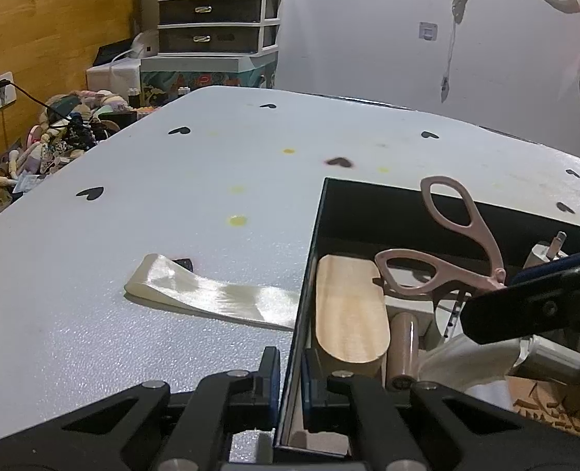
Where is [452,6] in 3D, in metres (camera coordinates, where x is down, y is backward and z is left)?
(-0.694, -0.933, -0.478)

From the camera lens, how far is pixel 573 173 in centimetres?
49.5

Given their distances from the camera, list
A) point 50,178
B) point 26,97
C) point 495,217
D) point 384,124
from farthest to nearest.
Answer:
1. point 26,97
2. point 384,124
3. point 50,178
4. point 495,217

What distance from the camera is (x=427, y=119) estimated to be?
591 millimetres

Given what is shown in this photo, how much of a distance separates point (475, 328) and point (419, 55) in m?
1.144

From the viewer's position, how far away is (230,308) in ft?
0.741

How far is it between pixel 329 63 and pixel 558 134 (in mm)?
787

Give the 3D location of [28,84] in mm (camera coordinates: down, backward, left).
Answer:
(-432, -826, 712)

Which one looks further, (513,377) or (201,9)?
(201,9)

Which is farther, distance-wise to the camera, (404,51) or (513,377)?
(404,51)

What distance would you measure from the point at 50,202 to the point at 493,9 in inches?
47.13

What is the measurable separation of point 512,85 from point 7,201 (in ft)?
4.638

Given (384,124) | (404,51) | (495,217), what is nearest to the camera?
(495,217)

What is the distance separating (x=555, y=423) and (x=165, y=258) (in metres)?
0.254

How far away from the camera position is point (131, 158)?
1.352ft

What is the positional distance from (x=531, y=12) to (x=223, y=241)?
117.1 cm

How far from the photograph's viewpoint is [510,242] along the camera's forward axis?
0.768 feet

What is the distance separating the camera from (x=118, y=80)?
1.015m

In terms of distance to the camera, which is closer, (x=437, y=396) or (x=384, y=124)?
(x=437, y=396)

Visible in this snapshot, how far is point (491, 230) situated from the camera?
9.18 inches

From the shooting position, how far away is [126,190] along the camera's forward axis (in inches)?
13.68

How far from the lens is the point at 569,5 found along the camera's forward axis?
776 mm

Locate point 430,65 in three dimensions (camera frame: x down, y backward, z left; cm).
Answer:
(-53.3, -106.0, -43.1)
